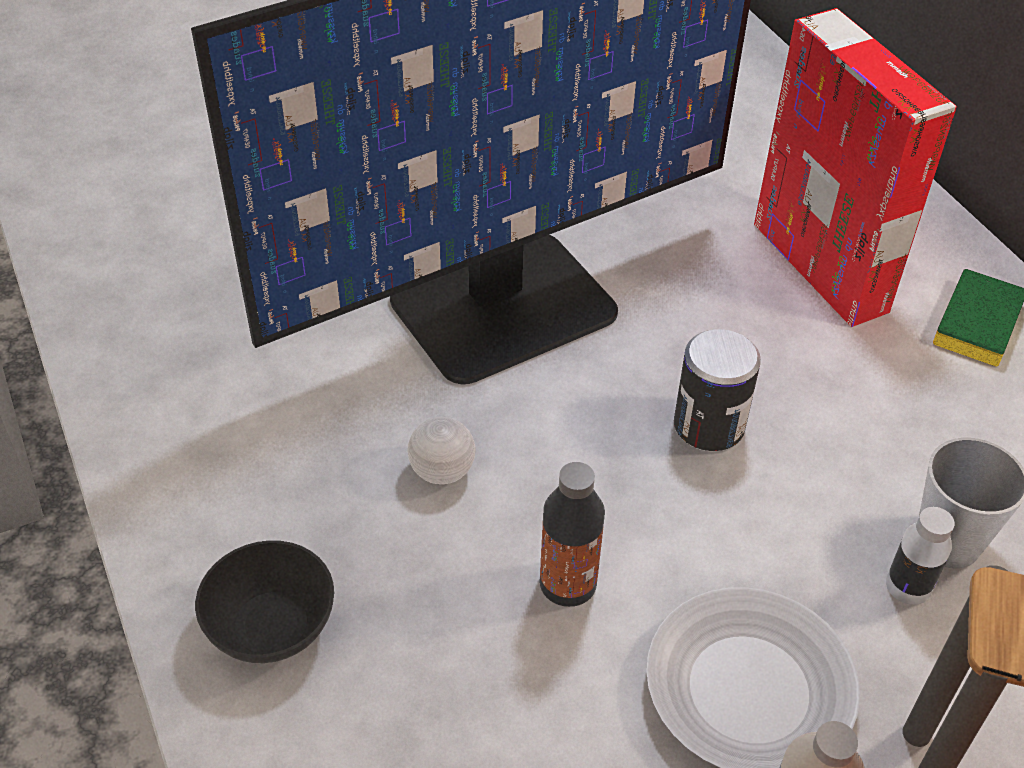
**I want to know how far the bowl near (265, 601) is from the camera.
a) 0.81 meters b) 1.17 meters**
b

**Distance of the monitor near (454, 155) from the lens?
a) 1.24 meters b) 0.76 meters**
a

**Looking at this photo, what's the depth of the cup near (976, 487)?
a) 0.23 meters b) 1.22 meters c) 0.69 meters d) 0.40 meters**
b

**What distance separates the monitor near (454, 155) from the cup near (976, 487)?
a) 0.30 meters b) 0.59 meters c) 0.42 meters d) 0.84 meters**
b

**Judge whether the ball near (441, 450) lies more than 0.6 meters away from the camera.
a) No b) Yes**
b

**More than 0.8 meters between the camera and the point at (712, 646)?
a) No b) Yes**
b

